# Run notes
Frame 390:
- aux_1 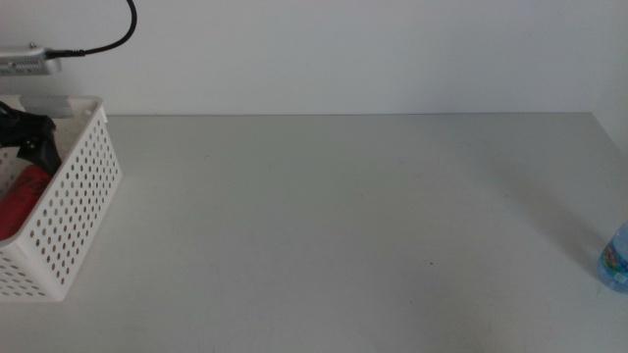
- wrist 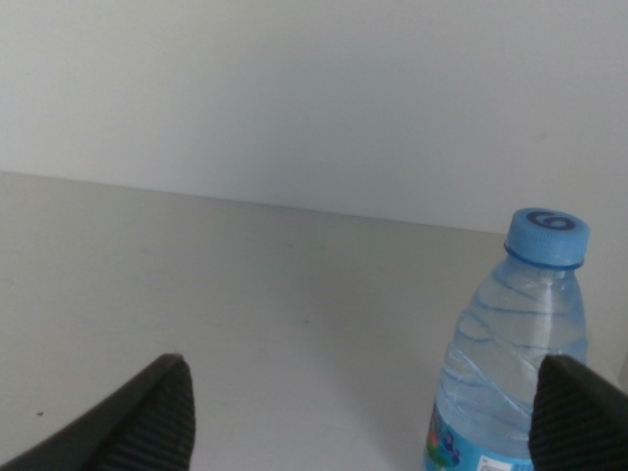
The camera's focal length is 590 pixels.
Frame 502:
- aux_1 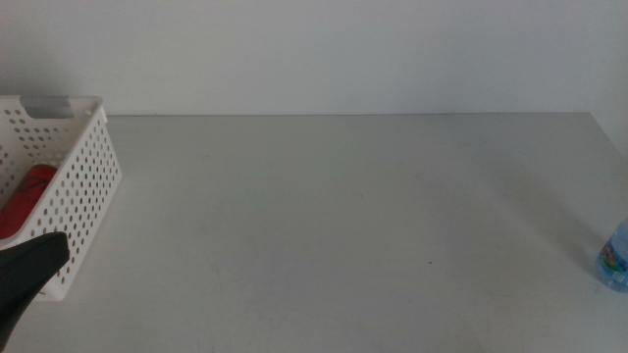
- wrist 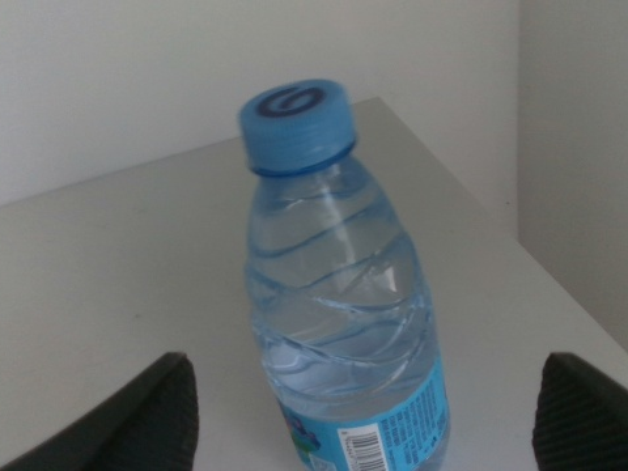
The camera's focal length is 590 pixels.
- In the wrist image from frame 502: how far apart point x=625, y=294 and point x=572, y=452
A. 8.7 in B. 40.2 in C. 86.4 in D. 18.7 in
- D
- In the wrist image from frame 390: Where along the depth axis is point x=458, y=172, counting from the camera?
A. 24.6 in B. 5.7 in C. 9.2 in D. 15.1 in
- A
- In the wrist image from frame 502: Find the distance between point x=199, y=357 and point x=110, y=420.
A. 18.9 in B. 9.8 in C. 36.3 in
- B
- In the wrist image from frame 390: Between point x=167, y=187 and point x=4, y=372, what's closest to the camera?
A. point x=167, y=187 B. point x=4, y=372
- B
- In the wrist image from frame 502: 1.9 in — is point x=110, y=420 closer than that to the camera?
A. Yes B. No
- B
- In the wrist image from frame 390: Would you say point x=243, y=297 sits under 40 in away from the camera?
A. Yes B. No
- A
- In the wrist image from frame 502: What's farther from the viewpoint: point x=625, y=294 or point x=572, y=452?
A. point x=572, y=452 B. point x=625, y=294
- B
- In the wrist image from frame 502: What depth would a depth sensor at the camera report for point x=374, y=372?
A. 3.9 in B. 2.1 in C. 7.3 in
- C
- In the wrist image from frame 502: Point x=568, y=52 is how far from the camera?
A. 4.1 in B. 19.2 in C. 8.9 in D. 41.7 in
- B
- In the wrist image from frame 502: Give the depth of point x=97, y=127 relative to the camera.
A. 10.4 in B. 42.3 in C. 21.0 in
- C
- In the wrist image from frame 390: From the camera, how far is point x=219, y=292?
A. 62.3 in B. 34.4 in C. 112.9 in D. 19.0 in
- D
